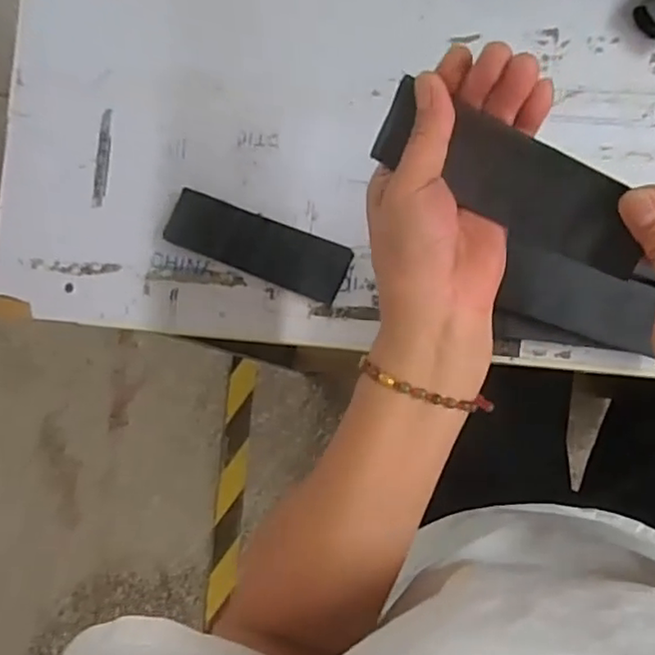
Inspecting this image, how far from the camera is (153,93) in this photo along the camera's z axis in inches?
23.13

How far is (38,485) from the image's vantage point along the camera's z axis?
1517 millimetres

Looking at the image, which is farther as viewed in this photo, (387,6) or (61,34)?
(61,34)

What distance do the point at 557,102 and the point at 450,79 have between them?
0.206m

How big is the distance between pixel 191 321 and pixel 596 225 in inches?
13.45

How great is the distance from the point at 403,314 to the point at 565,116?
0.857 ft

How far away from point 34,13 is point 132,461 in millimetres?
994

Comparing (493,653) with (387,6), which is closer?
(493,653)

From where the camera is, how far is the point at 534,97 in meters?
0.311

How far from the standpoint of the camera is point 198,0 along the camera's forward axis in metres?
0.586

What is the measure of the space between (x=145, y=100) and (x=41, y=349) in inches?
38.42

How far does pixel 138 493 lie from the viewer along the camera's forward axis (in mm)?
1416

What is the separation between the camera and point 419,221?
0.317 metres

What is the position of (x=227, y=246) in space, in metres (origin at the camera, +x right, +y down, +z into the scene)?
(-0.073, -0.059, 0.536)

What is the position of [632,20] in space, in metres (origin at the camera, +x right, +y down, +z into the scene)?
(0.230, -0.226, 0.485)

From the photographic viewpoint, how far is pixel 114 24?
60.4 centimetres

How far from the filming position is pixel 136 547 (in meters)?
1.386

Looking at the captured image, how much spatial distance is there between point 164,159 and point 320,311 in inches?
7.30

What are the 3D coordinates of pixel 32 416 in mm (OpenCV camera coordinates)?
(-618, 203, 1489)

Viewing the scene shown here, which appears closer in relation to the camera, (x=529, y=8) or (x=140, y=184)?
(x=529, y=8)

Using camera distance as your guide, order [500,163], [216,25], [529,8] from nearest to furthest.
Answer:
1. [500,163]
2. [529,8]
3. [216,25]

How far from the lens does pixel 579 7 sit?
0.499 meters

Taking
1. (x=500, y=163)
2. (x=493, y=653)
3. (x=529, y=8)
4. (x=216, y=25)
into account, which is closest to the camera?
(x=493, y=653)
